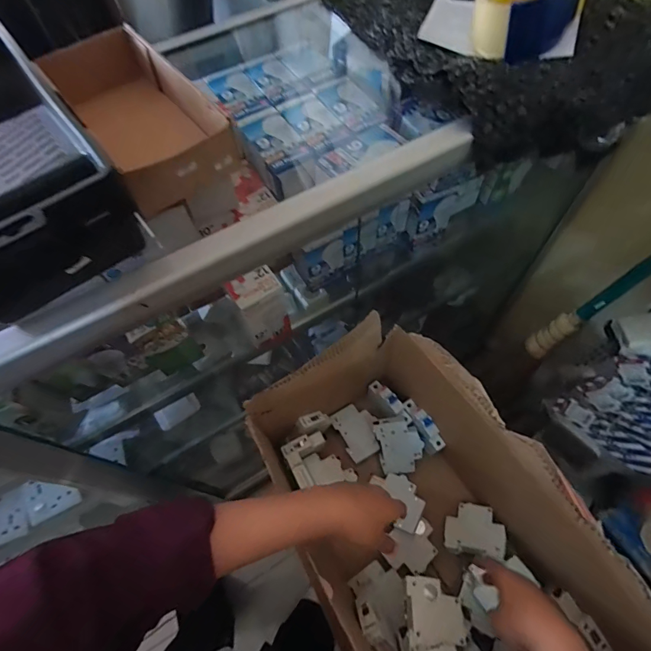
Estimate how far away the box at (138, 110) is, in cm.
41.5
